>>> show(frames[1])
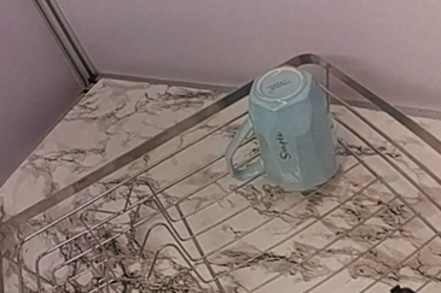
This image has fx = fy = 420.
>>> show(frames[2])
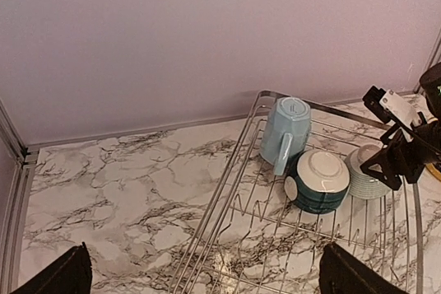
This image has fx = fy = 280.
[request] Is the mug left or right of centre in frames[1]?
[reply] right
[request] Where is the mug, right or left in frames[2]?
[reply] right
